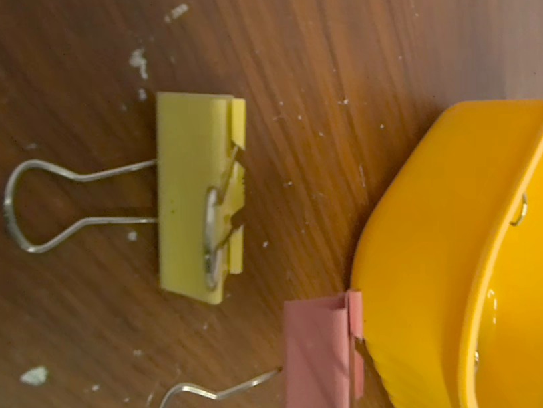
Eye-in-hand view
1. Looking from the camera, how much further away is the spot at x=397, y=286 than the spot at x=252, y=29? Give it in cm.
That's about 3.5 centimeters.
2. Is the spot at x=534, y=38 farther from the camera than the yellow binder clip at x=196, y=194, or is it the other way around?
Probably the spot at x=534, y=38.
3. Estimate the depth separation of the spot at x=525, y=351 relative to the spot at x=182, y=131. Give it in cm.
Around 21.9 centimeters deeper.
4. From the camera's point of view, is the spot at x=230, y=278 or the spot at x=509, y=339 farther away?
The spot at x=509, y=339, I'd say.
